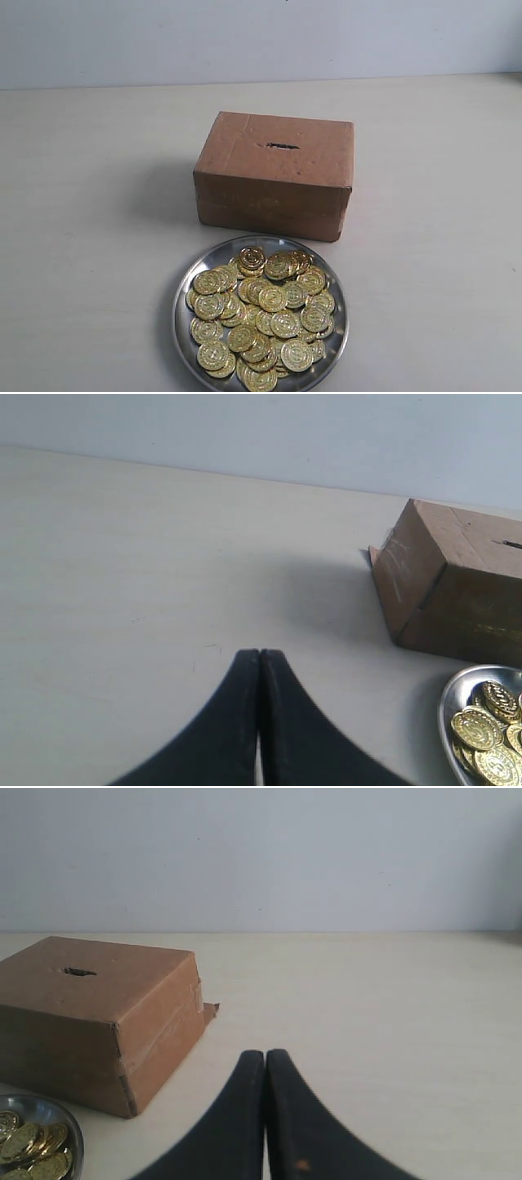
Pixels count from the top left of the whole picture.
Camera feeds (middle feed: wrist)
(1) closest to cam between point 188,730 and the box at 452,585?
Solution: Point 188,730.
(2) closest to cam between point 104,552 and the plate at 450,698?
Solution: The plate at 450,698.
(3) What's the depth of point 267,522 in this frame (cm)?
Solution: 56.4 cm.
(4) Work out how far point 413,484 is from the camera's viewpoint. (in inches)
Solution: 29.4 in.
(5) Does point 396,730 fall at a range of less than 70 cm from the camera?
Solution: Yes.
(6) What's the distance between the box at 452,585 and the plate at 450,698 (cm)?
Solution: 9.7 cm.
